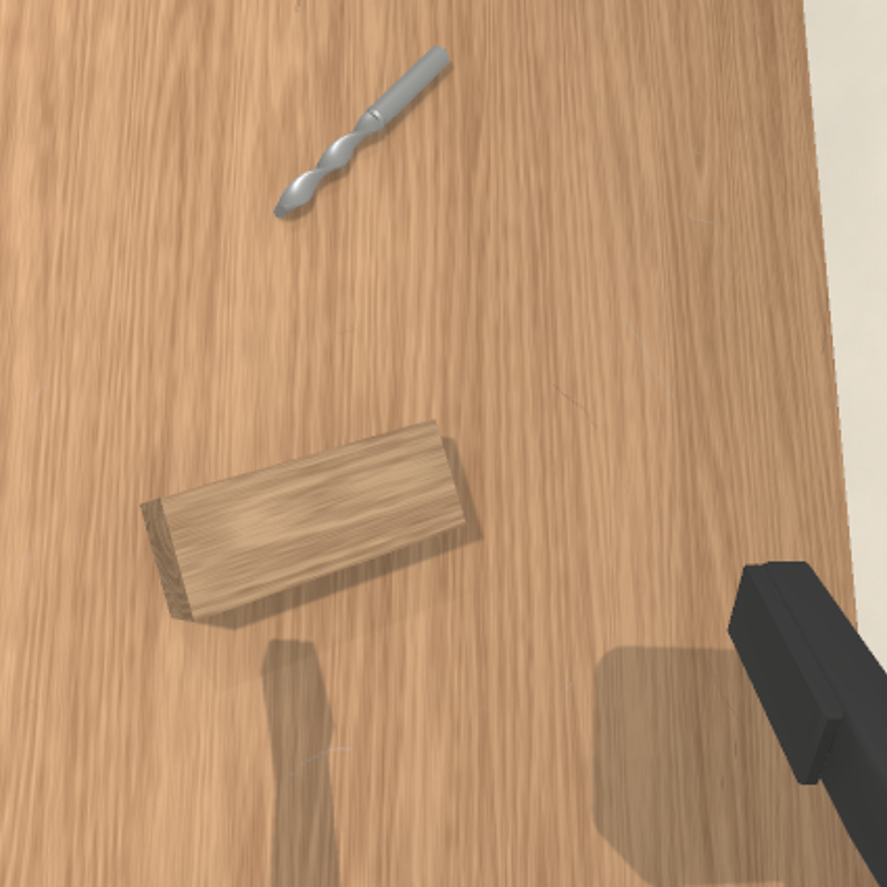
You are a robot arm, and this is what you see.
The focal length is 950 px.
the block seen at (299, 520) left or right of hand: Left
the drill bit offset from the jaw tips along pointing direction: 19.4 centimeters
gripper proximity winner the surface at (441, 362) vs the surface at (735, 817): The surface at (441, 362)
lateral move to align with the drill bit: 0.2 centimeters to the right
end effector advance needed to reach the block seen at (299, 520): 9.6 centimeters
